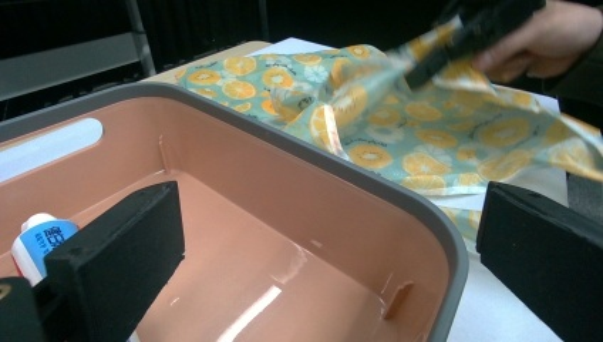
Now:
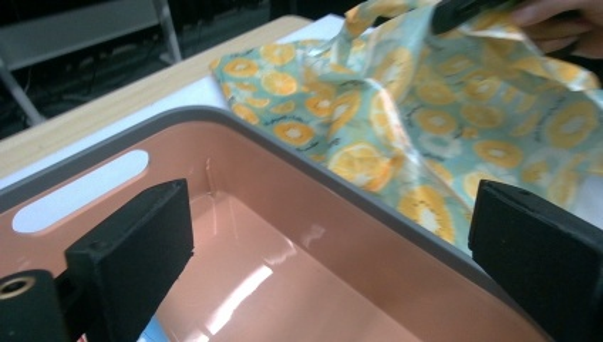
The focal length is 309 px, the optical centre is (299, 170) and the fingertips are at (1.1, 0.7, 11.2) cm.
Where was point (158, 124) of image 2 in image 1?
[114, 95]
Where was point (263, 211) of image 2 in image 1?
[220, 188]
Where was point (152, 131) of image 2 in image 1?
[108, 102]
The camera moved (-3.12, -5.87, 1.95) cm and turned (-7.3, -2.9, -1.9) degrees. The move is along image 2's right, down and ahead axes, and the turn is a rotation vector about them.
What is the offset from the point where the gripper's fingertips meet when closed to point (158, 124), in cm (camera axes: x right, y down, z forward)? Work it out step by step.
Same point in image 1: (114, 95)
Lens distortion: small
With the camera's turn undone = (114, 95) rotated by (7.3, 2.9, 1.9) degrees = (131, 49)
Shift in y = 49 - 124 = -75 px
Pixels from centre = 49 - 170 = -121 px
Depth = (focal length × move down - pixels from centre × move ahead) / shift = (309 × (-5.87) - (-121) × 1.95) / (-75) = (-1813.83 - (-235.95)) / (-75) = -1577.88 / (-75) = 21.0 cm
Right of the camera = (x - centre x) × depth / focal length = (158 - 299) × 21.0 / 309 = -9.6 cm
Down from the camera = (y - centre y) × depth / focal length = (124 - 170) × 21.0 / 309 = -3.1 cm
Offset = (right, down, depth) - fingertips = (-9.6, -3.1, 21.0) - (1.1, 0.7, 11.2) = (-10.7, -3.8, 9.8) cm
Would closing now pinch that exact spot? no
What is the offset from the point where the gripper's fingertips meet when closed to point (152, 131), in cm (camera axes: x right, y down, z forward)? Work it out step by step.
Same point in image 1: (108, 102)
Lens distortion: small
With the camera's turn undone = (108, 102) rotated by (7.3, 2.9, 1.9) degrees = (125, 56)
Shift in y = 56 - 131 = -75 px
Pixels from centre = 56 - 170 = -114 px
Depth = (focal length × move down - pixels from centre × move ahead) / shift = (309 × (-5.87) - (-114) × 1.95) / (-75) = (-1813.83 - (-222.3)) / (-75) = -1591.53 / (-75) = 21.2 cm
Right of the camera = (x - centre x) × depth / focal length = (152 - 299) × 21.2 / 309 = -10.1 cm
Down from the camera = (y - centre y) × depth / focal length = (131 - 170) × 21.2 / 309 = -2.7 cm
Offset = (right, down, depth) - fingertips = (-10.1, -2.7, 21.2) - (1.1, 0.7, 11.2) = (-11.2, -3.4, 10.0) cm
Would closing now pinch that exact spot? no
